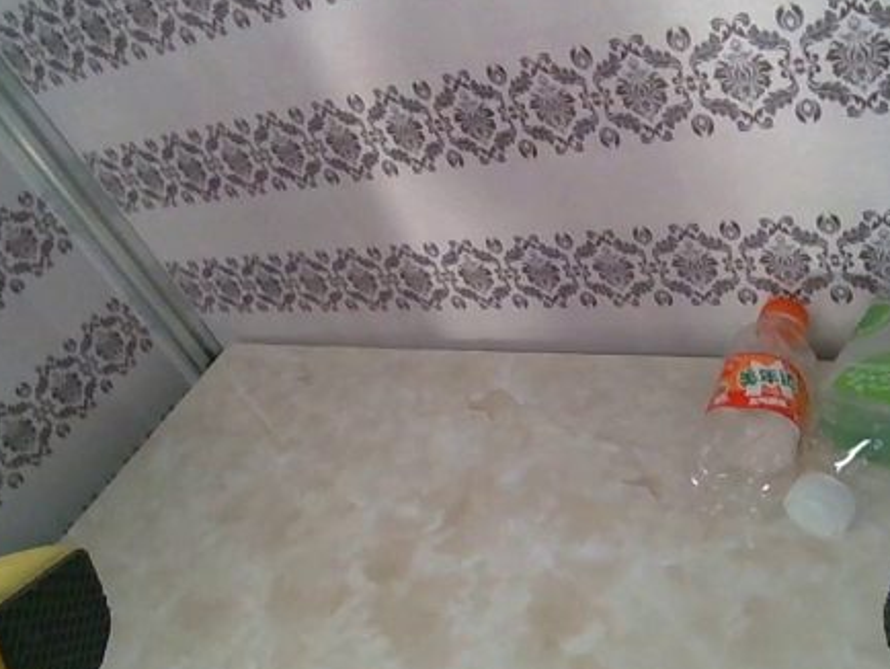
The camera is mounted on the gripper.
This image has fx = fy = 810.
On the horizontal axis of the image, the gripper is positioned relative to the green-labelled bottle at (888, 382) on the left.
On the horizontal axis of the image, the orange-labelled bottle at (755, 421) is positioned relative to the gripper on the right.
